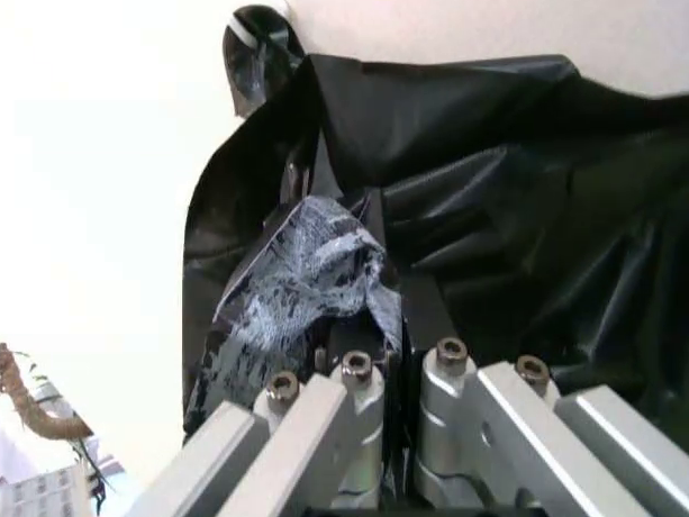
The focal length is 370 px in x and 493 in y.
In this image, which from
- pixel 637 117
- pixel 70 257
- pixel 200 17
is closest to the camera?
pixel 637 117

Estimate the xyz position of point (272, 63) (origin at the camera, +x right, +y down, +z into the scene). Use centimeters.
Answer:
(-5.1, -10.4, 25.8)

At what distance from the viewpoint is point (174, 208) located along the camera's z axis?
36.9 cm

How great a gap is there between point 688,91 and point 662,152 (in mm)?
31

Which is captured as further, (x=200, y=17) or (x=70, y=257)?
(x=70, y=257)

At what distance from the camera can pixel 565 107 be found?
0.24 metres

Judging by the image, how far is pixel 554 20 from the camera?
24.2 cm

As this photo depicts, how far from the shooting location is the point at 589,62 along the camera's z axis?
24.4cm

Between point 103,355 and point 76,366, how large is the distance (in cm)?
6.1

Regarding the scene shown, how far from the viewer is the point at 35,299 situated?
0.47 metres

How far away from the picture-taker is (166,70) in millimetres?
324

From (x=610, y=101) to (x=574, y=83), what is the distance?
26 millimetres

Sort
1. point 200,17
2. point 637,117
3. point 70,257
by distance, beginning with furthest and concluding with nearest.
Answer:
1. point 70,257
2. point 200,17
3. point 637,117

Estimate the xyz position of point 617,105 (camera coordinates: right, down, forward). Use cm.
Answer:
(17.4, -7.3, 23.5)

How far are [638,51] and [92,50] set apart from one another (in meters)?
0.44

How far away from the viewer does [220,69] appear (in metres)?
0.31

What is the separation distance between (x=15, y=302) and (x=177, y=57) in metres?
0.39

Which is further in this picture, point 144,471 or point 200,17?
point 144,471

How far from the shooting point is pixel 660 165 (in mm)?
235

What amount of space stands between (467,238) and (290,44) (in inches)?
6.33

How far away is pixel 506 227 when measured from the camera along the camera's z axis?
25.8cm

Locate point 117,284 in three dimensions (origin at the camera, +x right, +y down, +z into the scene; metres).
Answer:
(-0.272, 0.024, 0.426)
